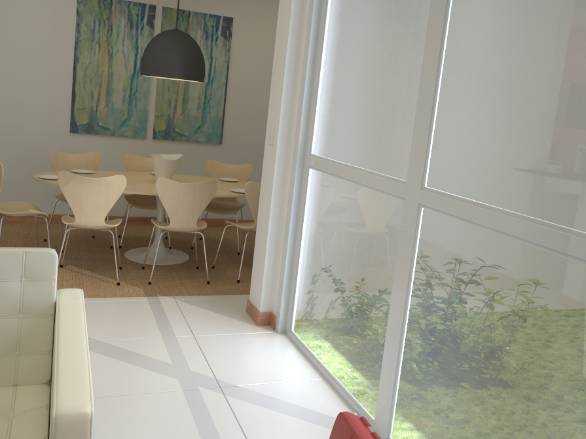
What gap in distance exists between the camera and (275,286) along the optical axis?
4166 millimetres

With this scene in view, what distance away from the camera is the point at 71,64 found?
6189 mm

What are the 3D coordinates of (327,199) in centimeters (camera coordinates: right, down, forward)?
(21, -13, 355)

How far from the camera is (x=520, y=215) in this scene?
2.08 meters

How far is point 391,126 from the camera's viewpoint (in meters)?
2.89

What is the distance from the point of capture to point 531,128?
2037 millimetres

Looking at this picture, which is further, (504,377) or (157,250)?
(157,250)

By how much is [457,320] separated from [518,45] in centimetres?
110

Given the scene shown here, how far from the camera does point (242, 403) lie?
3110 millimetres

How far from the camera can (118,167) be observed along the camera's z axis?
662 centimetres

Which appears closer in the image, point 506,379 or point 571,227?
point 571,227

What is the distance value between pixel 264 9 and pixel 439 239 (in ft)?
16.8

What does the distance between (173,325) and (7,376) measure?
189cm

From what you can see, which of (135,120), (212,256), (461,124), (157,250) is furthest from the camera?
(135,120)

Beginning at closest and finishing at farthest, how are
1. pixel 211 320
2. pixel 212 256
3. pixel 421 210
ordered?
pixel 421 210 → pixel 211 320 → pixel 212 256

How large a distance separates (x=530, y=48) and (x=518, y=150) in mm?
368

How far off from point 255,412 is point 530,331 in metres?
1.55

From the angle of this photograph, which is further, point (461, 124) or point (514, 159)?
point (461, 124)

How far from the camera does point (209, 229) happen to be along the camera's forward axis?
7.00m

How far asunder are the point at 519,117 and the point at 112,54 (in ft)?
17.3

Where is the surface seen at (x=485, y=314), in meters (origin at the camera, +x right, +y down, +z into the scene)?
(0.73, 0.36, 2.25)

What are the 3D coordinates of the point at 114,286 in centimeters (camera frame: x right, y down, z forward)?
(-143, 54, 467)

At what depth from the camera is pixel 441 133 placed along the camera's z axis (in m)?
2.51
